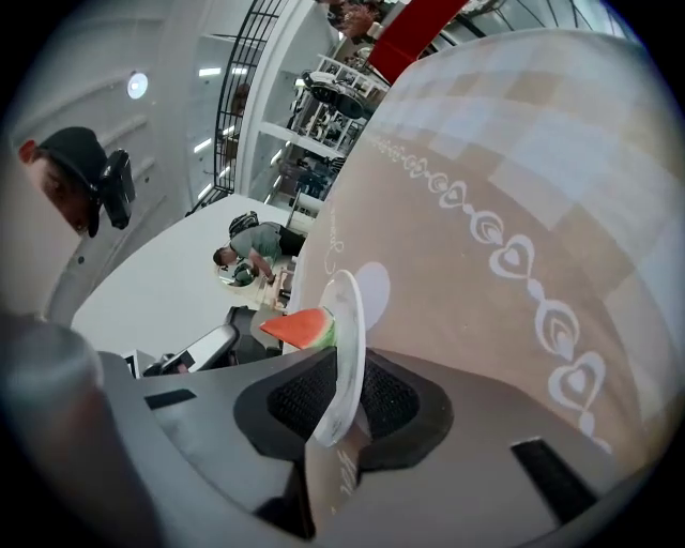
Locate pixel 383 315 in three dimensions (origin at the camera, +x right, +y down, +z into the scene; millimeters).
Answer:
(27, 32, 109)

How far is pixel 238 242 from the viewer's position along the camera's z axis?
5.298ft

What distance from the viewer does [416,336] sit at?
0.081m

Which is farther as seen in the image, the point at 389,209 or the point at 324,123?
the point at 324,123

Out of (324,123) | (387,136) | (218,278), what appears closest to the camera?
(387,136)

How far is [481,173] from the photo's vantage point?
0.209 feet

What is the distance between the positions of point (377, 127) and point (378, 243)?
229 mm

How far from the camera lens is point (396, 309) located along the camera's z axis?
0.101 meters

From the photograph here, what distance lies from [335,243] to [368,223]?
0.292ft

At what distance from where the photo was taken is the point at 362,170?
0.734 ft

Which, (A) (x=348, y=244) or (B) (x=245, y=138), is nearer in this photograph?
(A) (x=348, y=244)

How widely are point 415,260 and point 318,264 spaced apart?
224mm

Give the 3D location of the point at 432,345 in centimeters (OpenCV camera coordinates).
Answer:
(4.4, 3.8, 7.1)

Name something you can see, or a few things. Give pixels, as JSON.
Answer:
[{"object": "plate", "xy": [348, 310]}]

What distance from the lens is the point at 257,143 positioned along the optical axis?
3483 millimetres

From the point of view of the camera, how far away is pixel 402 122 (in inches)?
5.79

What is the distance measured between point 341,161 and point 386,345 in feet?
11.162

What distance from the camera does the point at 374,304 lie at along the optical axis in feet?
0.403
